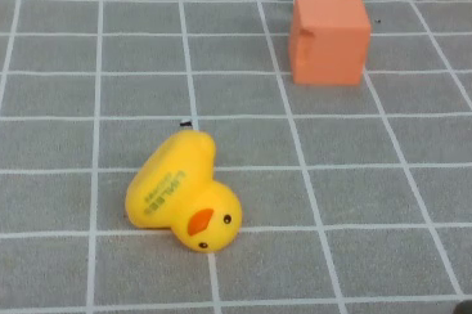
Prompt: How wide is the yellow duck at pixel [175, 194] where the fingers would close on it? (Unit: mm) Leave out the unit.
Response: 43

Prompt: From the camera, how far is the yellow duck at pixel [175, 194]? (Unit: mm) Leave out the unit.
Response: 302

